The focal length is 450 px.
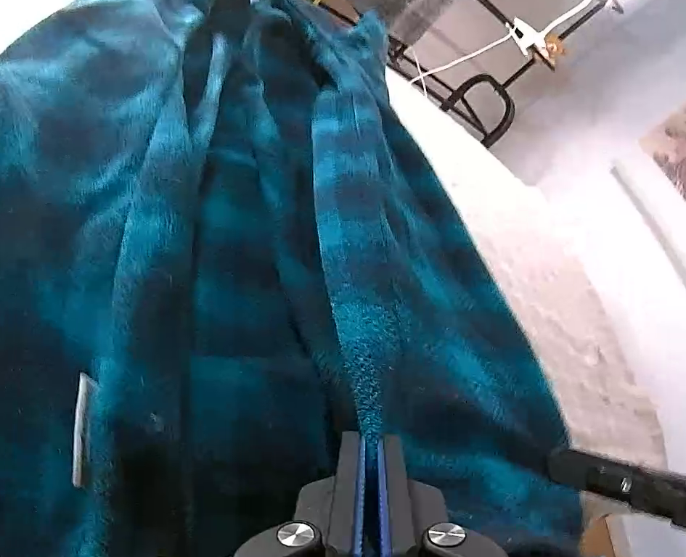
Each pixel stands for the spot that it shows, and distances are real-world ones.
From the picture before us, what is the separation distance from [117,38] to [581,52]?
184.8cm

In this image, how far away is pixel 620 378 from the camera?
1.723ft

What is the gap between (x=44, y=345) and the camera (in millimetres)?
110

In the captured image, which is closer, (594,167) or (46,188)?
(46,188)

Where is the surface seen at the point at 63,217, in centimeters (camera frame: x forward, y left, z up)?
(13.3, 9.7, 2.4)

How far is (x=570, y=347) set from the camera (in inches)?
17.69

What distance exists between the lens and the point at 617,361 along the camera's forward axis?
0.564 meters

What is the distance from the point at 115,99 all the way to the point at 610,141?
155.6 centimetres

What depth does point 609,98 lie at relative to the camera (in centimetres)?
132.2

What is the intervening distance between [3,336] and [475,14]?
1731 millimetres

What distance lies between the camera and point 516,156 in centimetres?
163.5

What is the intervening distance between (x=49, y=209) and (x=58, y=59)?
10.1cm

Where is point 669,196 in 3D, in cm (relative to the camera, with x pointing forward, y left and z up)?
(106.0, -95.9, 28.2)

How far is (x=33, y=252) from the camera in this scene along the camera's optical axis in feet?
0.396

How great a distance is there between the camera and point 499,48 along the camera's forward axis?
1.503m

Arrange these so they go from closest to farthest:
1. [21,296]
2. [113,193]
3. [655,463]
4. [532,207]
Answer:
[21,296], [113,193], [655,463], [532,207]

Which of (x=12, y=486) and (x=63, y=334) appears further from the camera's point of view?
(x=63, y=334)

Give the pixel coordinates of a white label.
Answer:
[80, 433]
